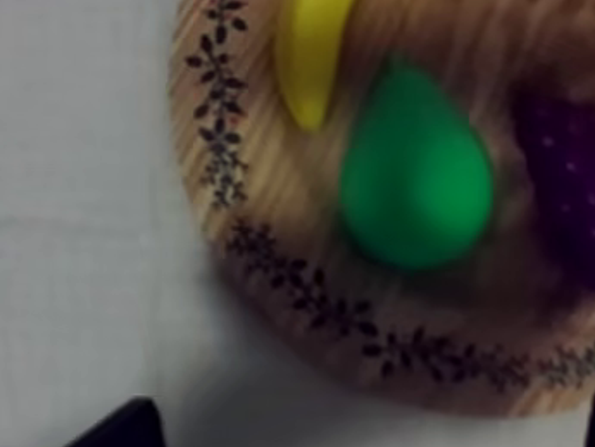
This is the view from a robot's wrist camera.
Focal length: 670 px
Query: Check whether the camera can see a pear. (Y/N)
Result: Y.
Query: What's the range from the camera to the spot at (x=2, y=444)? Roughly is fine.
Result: 31 cm.
